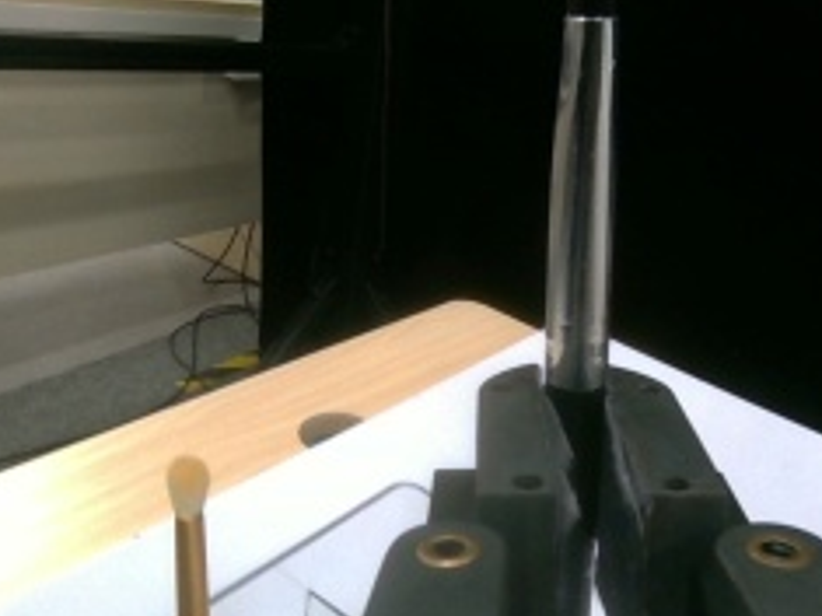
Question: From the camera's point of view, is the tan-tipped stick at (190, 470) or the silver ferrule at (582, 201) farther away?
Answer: the tan-tipped stick

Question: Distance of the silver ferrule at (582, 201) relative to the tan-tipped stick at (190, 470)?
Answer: about 129 millimeters

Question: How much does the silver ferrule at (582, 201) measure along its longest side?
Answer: about 44 millimeters

